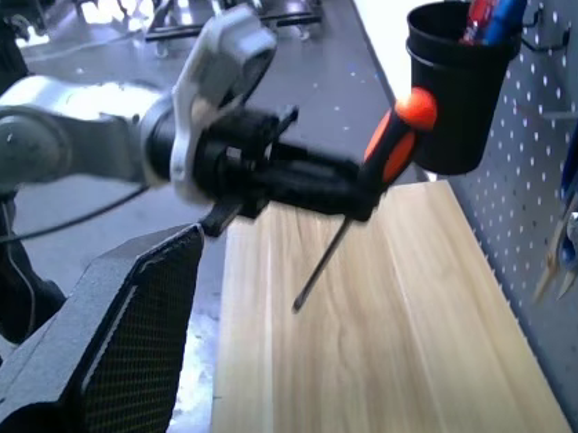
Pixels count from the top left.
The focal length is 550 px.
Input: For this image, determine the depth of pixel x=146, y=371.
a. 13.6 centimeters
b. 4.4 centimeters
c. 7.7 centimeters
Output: c
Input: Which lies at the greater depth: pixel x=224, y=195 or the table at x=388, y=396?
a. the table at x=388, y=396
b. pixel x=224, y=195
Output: a
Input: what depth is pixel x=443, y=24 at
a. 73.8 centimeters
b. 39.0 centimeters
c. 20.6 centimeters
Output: b
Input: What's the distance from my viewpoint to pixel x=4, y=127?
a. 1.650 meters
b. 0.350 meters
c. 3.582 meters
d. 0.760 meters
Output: b
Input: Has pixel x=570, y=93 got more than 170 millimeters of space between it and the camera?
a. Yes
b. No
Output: a
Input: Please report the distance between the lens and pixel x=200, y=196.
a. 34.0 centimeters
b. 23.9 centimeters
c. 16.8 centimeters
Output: a
